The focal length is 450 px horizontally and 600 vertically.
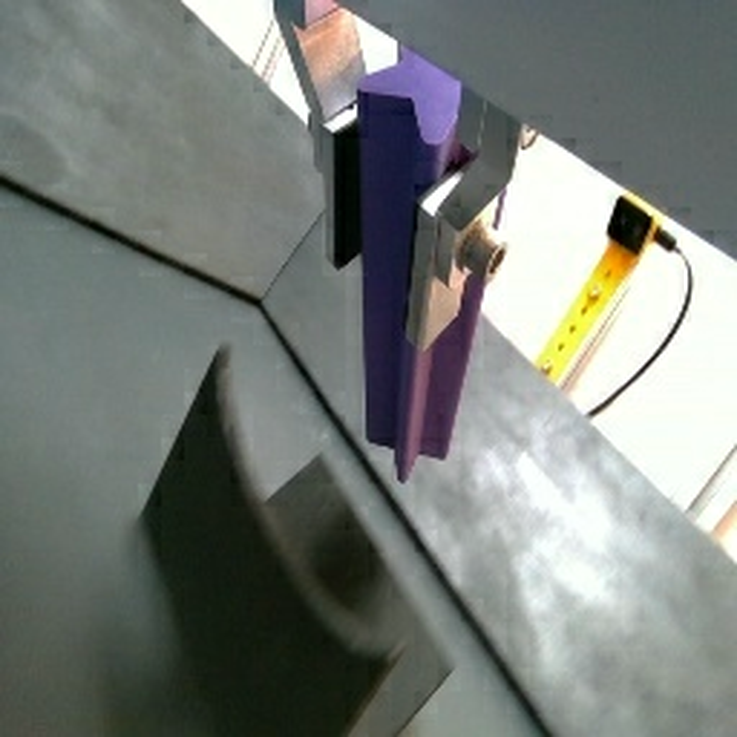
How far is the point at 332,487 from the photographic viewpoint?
10.70 inches

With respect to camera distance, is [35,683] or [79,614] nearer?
[35,683]

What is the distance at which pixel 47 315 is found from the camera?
0.265 metres

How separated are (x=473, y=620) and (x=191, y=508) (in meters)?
0.238

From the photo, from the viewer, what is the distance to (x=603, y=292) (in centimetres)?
50.2

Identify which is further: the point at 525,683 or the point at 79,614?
the point at 525,683

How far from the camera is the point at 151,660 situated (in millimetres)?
167

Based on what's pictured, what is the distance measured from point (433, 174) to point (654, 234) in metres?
0.457

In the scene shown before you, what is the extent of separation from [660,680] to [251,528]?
316 mm

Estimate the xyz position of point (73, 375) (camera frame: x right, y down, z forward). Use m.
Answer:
(-0.156, 0.002, 0.244)

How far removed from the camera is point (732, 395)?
543 mm

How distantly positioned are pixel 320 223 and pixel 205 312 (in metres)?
0.232

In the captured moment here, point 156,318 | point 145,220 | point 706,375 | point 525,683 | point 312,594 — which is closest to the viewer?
point 312,594

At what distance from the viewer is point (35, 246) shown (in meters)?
0.308

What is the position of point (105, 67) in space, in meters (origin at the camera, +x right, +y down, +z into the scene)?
(-0.221, -0.198, 0.387)

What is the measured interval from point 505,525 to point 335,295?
0.269 m

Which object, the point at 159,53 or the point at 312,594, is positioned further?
the point at 159,53

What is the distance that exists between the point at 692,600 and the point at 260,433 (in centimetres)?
34.4

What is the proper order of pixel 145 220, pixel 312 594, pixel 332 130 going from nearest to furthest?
pixel 332 130 → pixel 312 594 → pixel 145 220

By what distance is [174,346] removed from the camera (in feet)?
1.111

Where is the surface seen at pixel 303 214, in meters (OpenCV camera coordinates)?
(-0.073, -0.154, 0.589)

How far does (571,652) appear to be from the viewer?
1.069ft

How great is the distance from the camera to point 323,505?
267 millimetres
